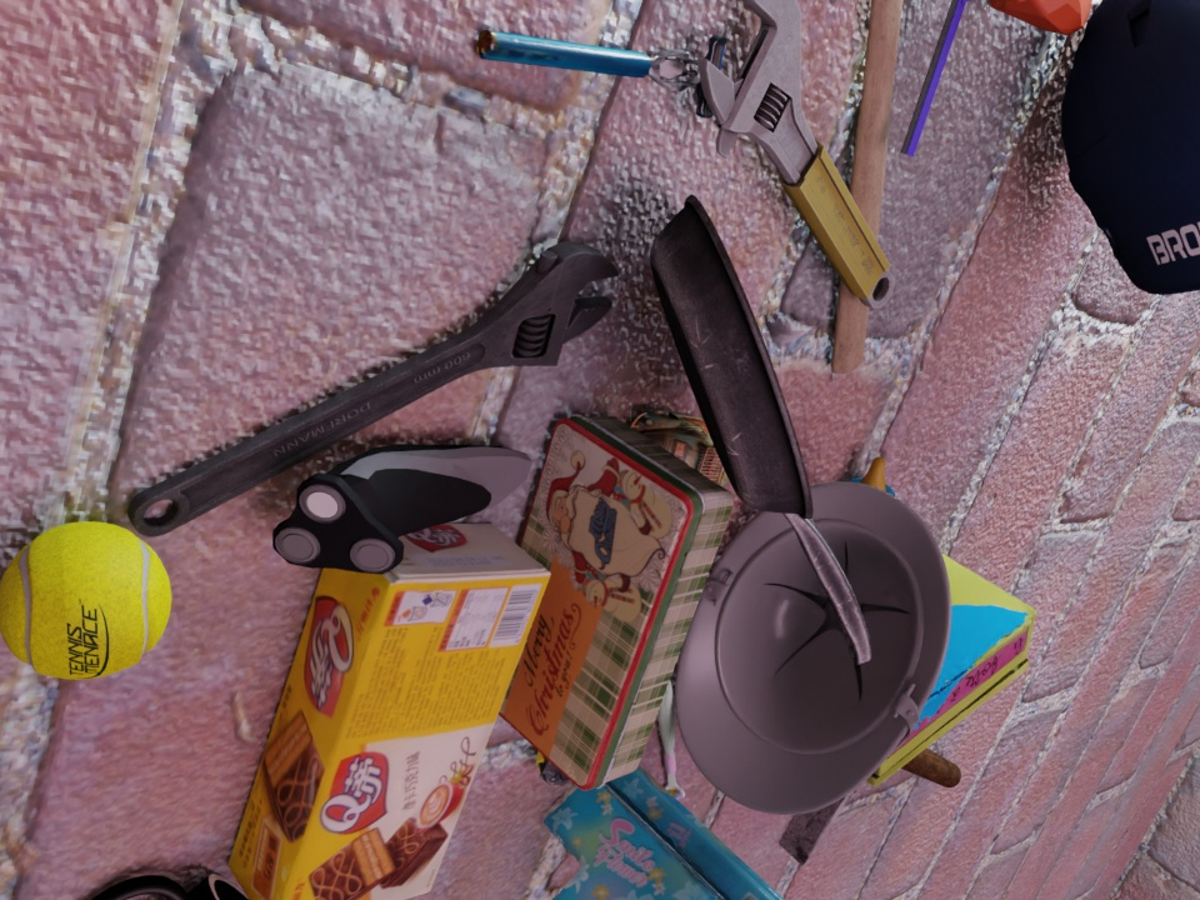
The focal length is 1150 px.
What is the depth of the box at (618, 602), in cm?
68.7
